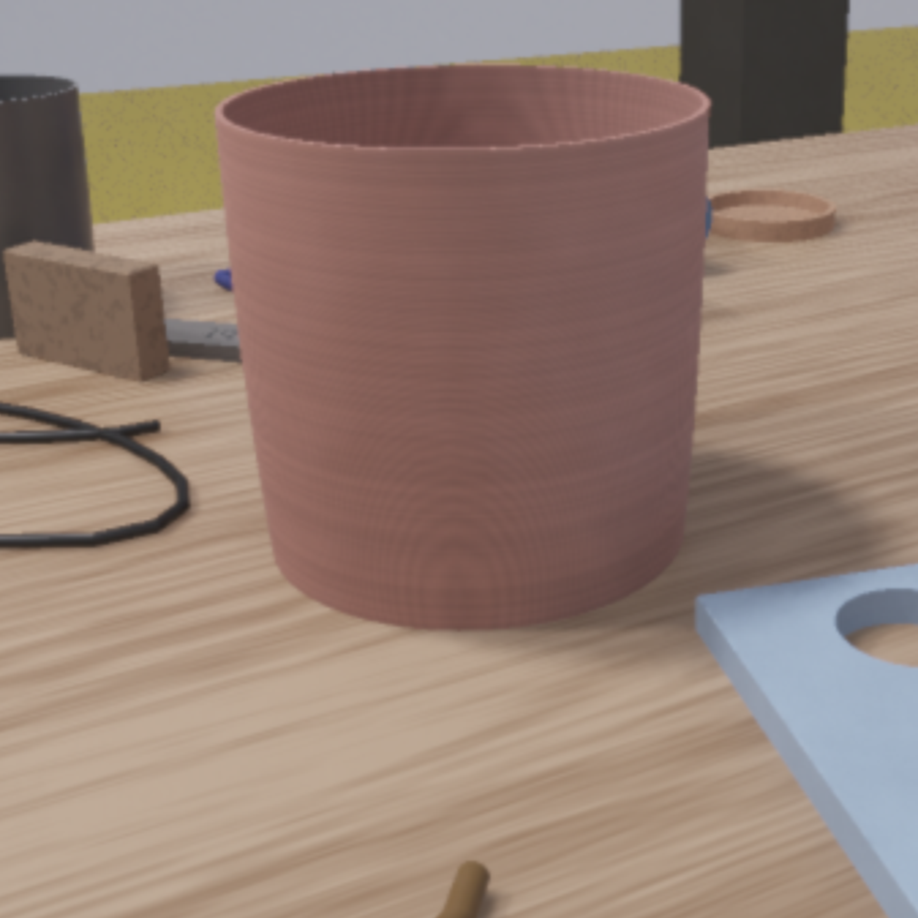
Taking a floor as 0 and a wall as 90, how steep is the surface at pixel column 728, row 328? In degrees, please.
About 0 degrees

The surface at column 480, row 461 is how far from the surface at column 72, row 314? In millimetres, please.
About 237 mm

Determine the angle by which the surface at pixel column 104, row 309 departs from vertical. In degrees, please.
About 0 degrees

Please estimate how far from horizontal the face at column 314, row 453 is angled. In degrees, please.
About 87 degrees

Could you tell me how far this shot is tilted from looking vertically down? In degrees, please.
About 66 degrees

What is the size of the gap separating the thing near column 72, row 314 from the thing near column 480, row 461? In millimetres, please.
About 106 mm

